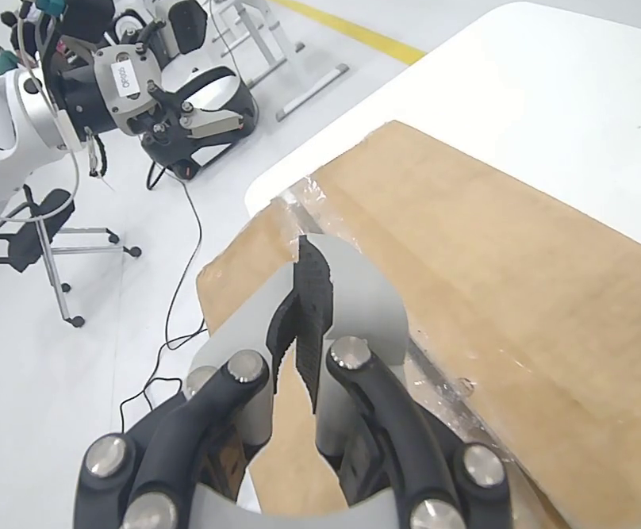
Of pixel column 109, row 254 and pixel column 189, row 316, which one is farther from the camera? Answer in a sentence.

That would be pixel column 109, row 254.

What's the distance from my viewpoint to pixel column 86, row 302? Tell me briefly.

About 2.00 m from the camera.

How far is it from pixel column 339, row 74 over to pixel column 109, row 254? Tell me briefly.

Somewhere around 1.68 m.

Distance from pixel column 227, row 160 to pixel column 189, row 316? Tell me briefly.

Approximately 1.01 m.

